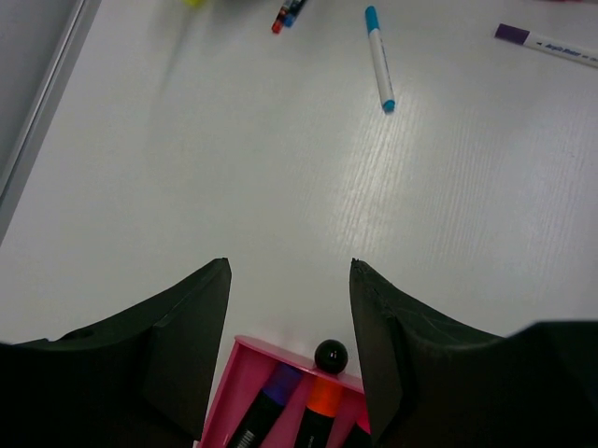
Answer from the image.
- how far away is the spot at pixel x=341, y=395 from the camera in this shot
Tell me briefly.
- 32.7 centimetres, roughly.
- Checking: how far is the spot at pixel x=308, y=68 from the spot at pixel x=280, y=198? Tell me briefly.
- Looks like 15.1 centimetres.
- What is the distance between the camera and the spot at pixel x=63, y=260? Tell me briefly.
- Roughly 40.6 centimetres.
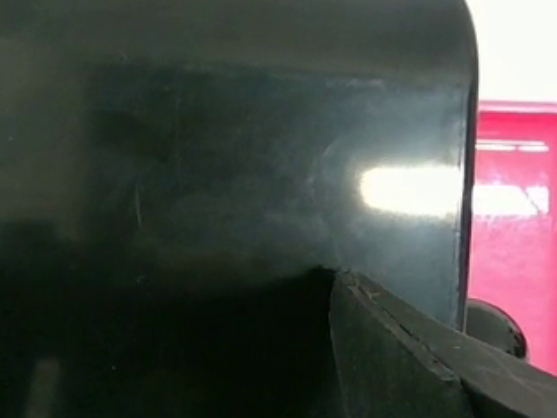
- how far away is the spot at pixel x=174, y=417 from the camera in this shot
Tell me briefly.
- 14.7 centimetres, roughly.
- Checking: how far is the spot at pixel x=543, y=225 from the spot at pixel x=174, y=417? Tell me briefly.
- Looks like 25.6 centimetres.
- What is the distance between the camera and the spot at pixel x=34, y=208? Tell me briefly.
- Roughly 14.2 centimetres.
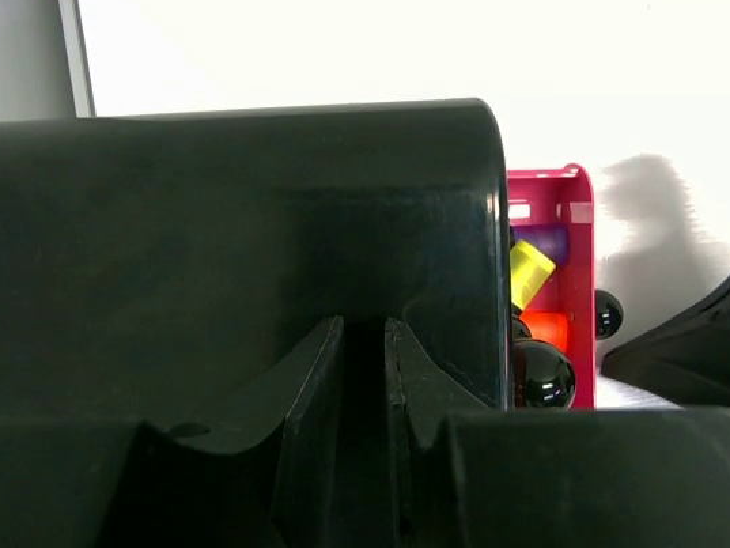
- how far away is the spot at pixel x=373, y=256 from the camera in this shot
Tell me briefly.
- 14.7 centimetres, roughly.
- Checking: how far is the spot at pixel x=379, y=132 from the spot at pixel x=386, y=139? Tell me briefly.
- Looks like 0.3 centimetres.
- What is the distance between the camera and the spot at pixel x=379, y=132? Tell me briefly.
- Roughly 15.0 centimetres.
